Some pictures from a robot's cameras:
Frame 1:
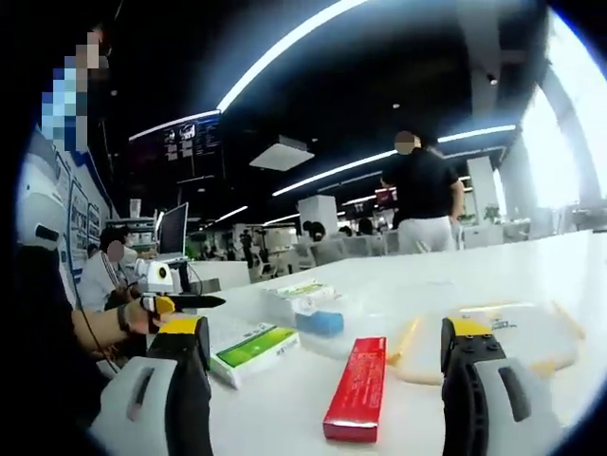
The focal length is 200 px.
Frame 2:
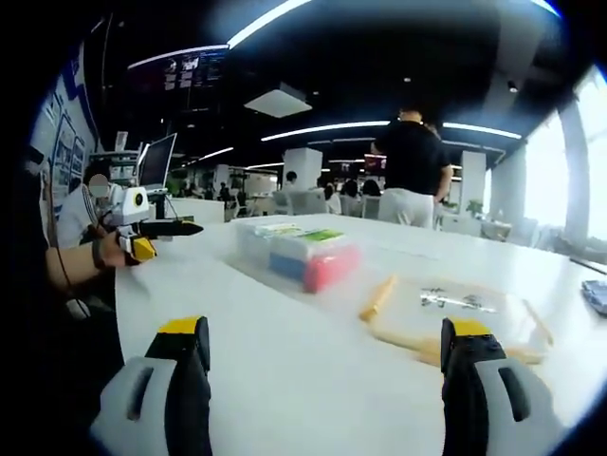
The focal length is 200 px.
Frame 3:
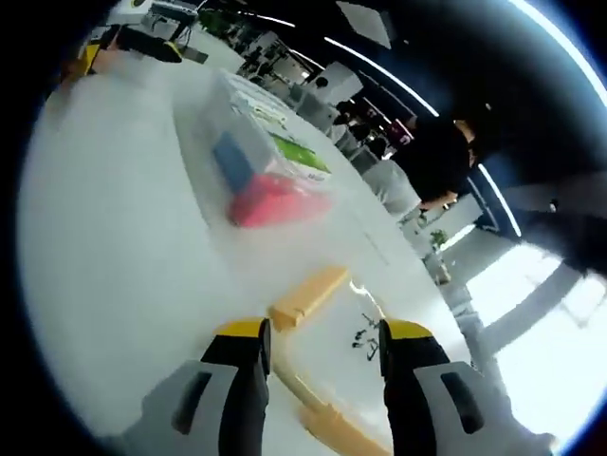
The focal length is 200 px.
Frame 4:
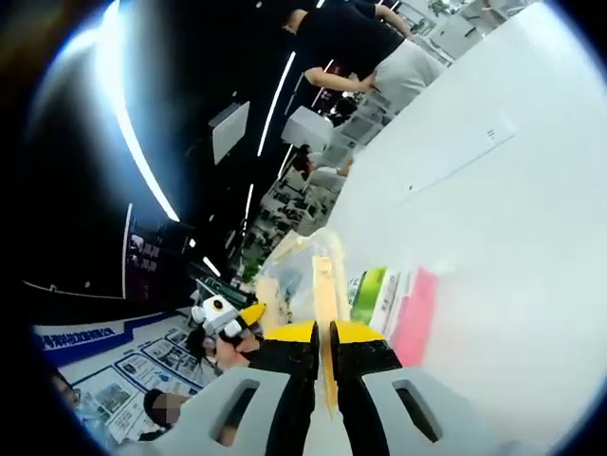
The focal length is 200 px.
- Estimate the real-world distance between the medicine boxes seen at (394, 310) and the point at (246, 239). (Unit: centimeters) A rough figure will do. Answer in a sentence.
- I'd say 568 centimeters.
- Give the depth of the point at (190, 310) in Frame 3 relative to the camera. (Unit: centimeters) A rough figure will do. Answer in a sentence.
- The point at (190, 310) in Frame 3 sits about 9 centimeters away.
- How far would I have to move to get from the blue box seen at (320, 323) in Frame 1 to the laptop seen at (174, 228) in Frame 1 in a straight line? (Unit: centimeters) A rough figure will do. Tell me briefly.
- approx 88 centimeters
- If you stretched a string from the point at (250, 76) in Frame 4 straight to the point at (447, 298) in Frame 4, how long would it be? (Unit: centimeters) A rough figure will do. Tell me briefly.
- Straight line: 399 centimeters.
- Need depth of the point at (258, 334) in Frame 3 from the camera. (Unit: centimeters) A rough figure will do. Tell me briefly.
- 8 centimeters, roughly.
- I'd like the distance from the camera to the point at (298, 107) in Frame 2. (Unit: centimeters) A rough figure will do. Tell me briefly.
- Looks like 323 centimeters.
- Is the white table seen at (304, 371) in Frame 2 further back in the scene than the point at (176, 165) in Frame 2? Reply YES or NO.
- NO
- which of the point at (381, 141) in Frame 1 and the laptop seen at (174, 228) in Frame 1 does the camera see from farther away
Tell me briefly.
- Farther: the point at (381, 141) in Frame 1
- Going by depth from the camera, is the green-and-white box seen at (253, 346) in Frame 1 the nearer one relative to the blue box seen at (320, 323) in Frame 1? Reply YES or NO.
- YES
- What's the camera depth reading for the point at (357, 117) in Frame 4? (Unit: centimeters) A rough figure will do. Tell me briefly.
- 220 centimeters, roughly.
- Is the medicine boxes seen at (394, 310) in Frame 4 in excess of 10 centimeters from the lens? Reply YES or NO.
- YES
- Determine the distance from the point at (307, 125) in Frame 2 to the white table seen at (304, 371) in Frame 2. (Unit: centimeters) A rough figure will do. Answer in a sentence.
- The distance is about 487 centimeters.
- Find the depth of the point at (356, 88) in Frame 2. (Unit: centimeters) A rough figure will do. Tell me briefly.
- Somewhere near 278 centimeters.
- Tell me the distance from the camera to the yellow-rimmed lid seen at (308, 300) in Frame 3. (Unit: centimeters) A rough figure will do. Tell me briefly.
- 16 centimeters or so.
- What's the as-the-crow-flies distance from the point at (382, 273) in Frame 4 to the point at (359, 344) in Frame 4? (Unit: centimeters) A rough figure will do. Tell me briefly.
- ~16 centimeters
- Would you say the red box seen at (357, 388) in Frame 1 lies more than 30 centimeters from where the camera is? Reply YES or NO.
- NO
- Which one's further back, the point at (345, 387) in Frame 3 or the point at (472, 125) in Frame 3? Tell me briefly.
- Farther: the point at (472, 125) in Frame 3
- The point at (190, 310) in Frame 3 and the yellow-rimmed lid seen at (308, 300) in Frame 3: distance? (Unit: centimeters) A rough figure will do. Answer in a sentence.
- I get 9 centimeters.
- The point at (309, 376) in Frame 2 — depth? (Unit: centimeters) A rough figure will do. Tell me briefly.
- Approximately 13 centimeters.
